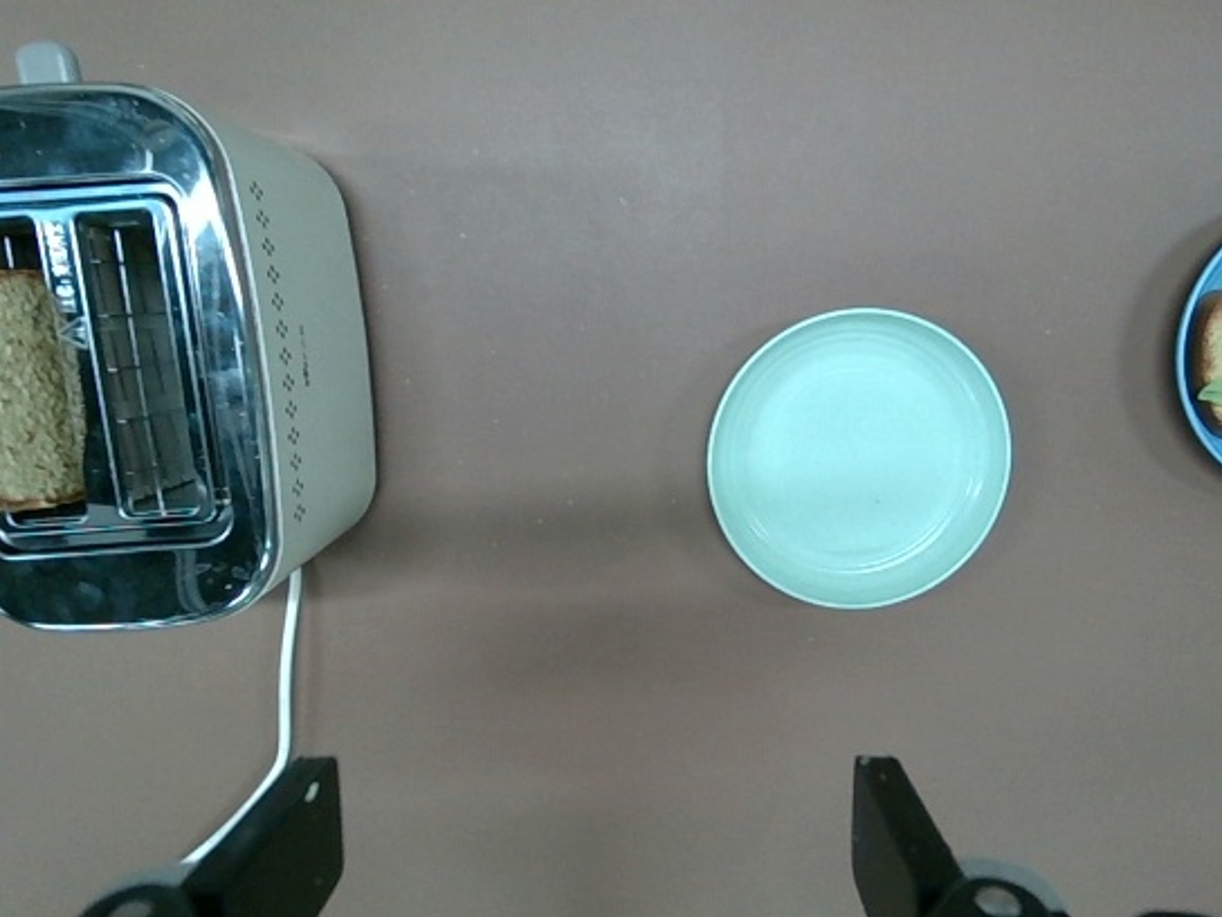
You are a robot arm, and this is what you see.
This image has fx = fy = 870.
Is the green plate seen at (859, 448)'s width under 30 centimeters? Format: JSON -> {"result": true}
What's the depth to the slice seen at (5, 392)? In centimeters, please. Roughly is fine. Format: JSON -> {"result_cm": 38}
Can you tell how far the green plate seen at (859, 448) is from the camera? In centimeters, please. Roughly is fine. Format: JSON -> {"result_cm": 58}
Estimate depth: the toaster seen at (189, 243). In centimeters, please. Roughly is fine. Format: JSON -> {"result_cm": 38}
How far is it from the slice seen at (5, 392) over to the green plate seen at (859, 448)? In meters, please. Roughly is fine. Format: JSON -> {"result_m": 0.47}
